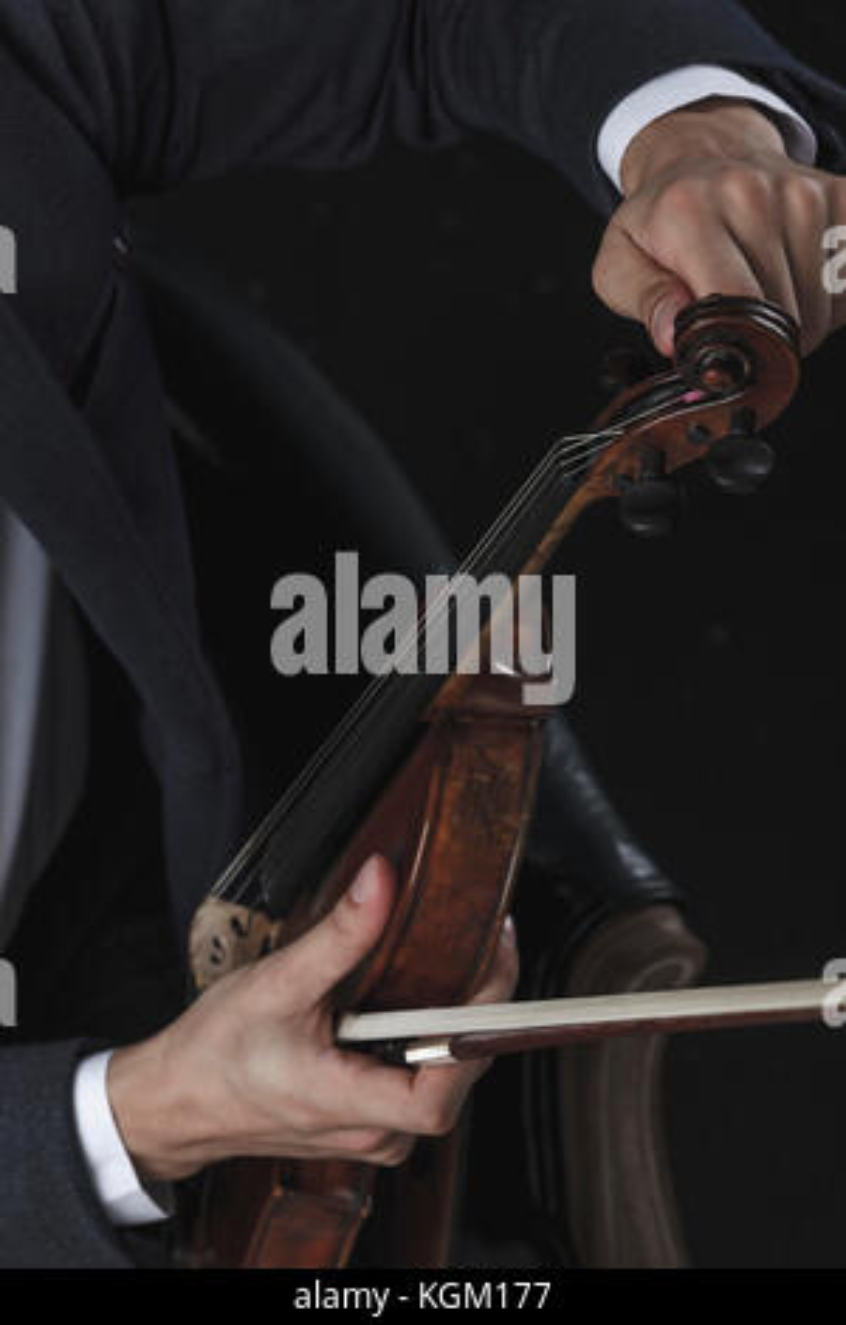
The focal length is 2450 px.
check: width of the violin bridge < 20 mm?
A. Yes B. No
B
between the violin string at (568, 466) and the violin bridge which is further from camera
A. the violin bridge B. the violin string
A
Planning a pinch grasp on the white shirt cuff at (689, 94): how wide is it?
A. 79 mm B. 122 mm C. 34 mm D. 52 mm
A
Tell me the distance from the viewpoint to the white shirt cuff at (689, 94).
A. 2105 mm B. 1067 mm C. 540 mm
B
